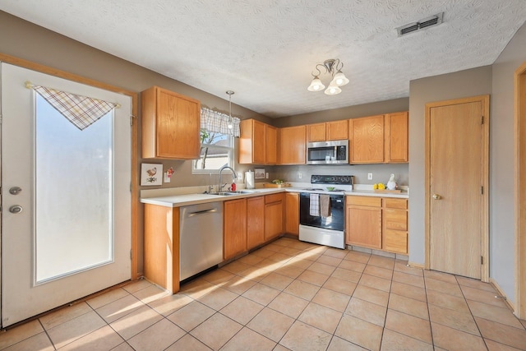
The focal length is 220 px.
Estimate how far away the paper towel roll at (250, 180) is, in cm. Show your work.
Edge pixels: (249, 170), (250, 189)
Physical span ≈ 34.0 cm
Span in pixels = √((250 - 249)² + (189 - 170)²) = 19 px
Distance = focal length · physical span / span in pixels = 220 · 34.0 / 19 = 393.7 cm
